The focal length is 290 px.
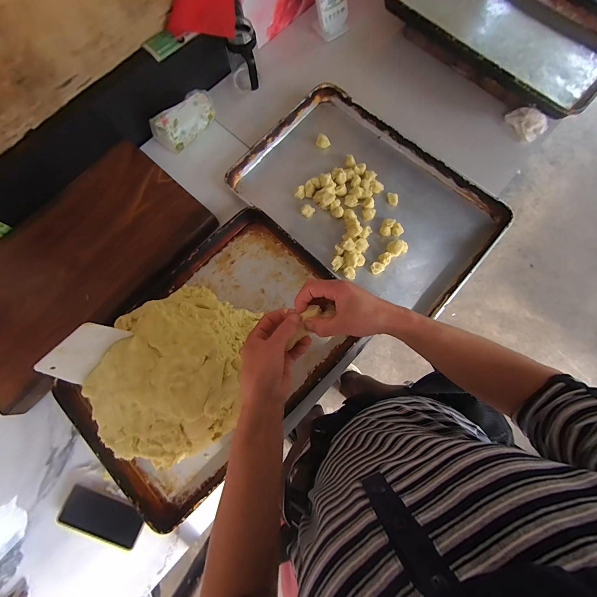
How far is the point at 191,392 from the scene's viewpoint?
0.460 metres

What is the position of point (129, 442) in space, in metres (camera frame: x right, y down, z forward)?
(-0.273, 0.233, 0.471)

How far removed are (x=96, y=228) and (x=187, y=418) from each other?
1.701ft

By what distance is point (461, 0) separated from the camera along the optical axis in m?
0.875

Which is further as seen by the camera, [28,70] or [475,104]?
[475,104]

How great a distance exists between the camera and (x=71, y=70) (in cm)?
62.8

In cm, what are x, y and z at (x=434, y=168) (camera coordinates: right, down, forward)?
(35.2, -33.6, 75.2)

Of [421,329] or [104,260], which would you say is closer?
[421,329]

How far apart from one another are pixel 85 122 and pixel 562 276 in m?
2.118

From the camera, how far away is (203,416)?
470 millimetres

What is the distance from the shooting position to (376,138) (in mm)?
799

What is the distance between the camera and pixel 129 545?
58.2 centimetres

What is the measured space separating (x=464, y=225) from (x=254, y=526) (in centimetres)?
78.0

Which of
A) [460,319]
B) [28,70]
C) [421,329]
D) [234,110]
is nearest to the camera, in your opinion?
[421,329]

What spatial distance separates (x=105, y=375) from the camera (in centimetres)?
45.6

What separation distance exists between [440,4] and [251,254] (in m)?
0.930

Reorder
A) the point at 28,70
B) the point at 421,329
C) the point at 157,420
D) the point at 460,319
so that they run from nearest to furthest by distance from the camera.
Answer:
the point at 421,329, the point at 157,420, the point at 28,70, the point at 460,319

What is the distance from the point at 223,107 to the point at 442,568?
1.012 metres

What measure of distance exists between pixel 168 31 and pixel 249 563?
1.013m

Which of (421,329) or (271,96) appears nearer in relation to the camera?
(421,329)

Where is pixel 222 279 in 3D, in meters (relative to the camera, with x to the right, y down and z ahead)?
(-0.185, -0.046, 0.710)

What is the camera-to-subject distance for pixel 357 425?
40.9 centimetres

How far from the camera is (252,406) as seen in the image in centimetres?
32.8
